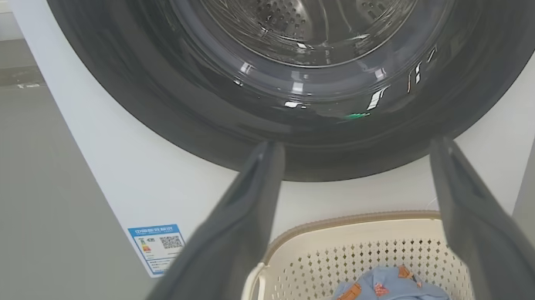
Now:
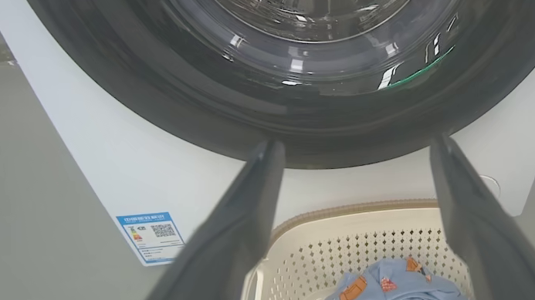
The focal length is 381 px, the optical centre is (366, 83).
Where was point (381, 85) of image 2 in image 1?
[370, 106]
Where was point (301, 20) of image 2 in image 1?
[301, 47]
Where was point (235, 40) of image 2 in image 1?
[244, 67]
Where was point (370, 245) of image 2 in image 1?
[365, 255]
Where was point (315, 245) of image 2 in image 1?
[313, 255]
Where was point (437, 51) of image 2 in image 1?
[418, 79]
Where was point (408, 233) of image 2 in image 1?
[400, 243]
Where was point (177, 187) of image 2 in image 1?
[186, 200]
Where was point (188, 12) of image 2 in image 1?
[202, 40]
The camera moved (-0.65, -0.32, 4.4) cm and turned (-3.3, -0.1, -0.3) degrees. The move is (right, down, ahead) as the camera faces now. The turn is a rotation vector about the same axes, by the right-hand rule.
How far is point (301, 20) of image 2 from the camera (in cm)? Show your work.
Match in image 1: (301, 47)
Lens distortion: small
Without the rotation = (301, 47) rotated by (3.3, 0.1, 0.3) degrees = (301, 24)
Parallax in y = 24 - 20 = 4 px, too small to triangulate
Depth ≈ 40.3 cm
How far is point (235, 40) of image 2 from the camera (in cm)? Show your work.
Match in image 1: (244, 67)
Lens distortion: small
Without the rotation = (244, 67) rotated by (3.3, 0.1, 0.3) degrees = (244, 44)
Parallax in x = 244 - 235 = 9 px, too small to triangulate
Depth ≈ 37.2 cm
